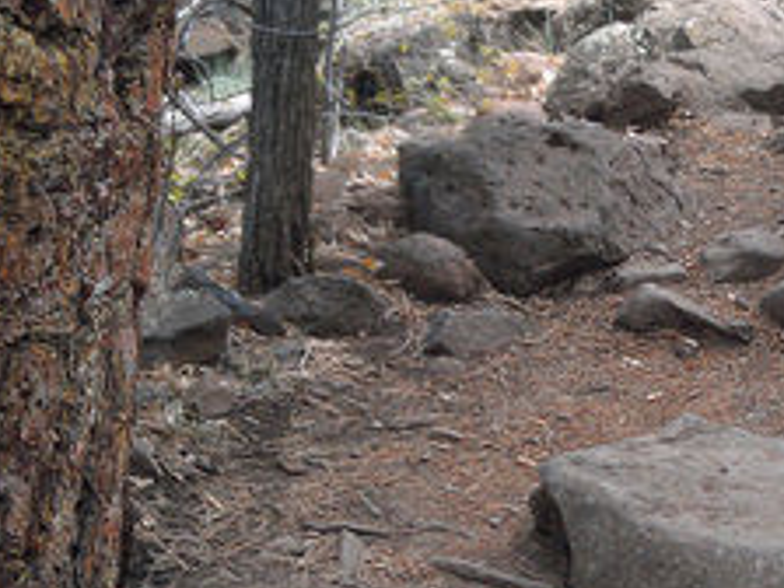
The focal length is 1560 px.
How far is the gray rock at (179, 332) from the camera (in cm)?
453.5
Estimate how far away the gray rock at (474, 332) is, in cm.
492.6
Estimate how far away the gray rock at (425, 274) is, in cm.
539.8
